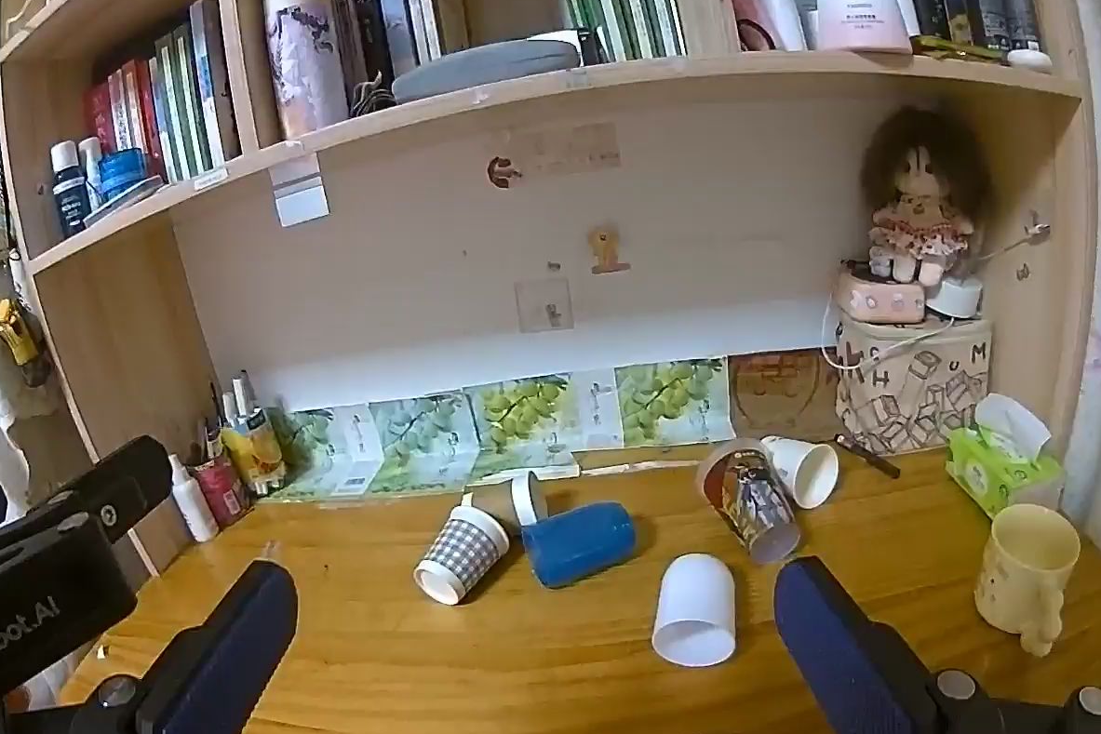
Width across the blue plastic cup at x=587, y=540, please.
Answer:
0.067 meters
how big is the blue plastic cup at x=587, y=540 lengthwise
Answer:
0.105 meters
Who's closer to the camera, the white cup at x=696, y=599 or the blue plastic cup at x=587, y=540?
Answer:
the white cup
